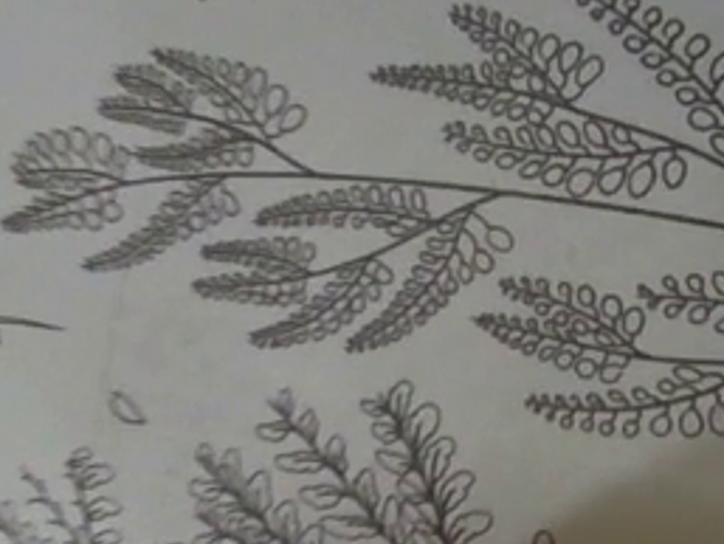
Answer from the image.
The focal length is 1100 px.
For this image, determine the depth of pixel (378, 88). Tell me briefly.
Its depth is about 9.4 cm.

Find the depth of pixel (623, 4). Tell me briefly.
About 8.6 cm from the camera.

What's the camera depth reading for pixel (21, 263)? Tell me briefly.
I'd estimate 10.9 cm.

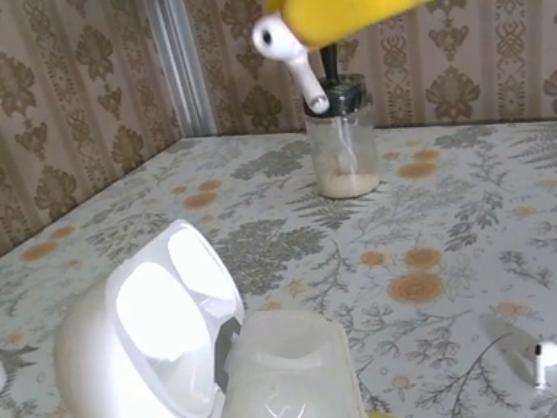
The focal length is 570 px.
For this image, determine the depth of pixel (204, 172). Tell me briefly.
Its depth is about 72.2 cm.

Find the depth of pixel (32, 376). Tell me briefly.
About 39.6 cm from the camera.

What's the camera depth reading for pixel (232, 42)? Tell me briefly.
I'd estimate 83.9 cm.

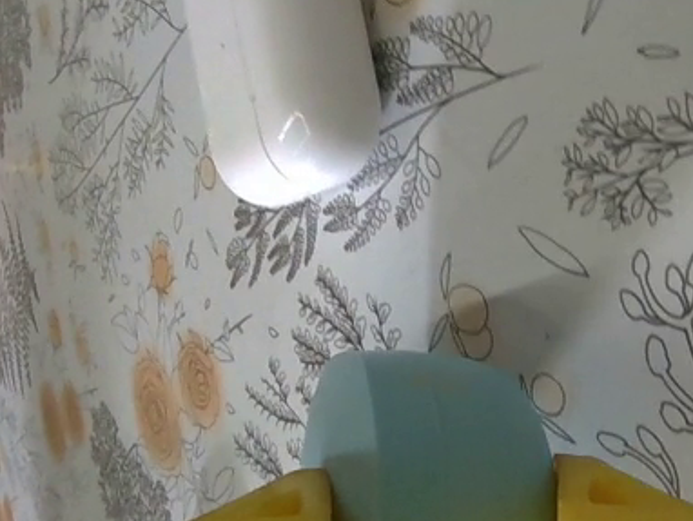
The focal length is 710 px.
For this image, determine the depth of pixel (22, 309). Tell me briefly.
Its depth is about 39.0 cm.

Find the depth of pixel (133, 402). Tell me briefly.
About 26.9 cm from the camera.

What's the camera depth reading for pixel (269, 216)? Tell me briefly.
I'd estimate 17.2 cm.

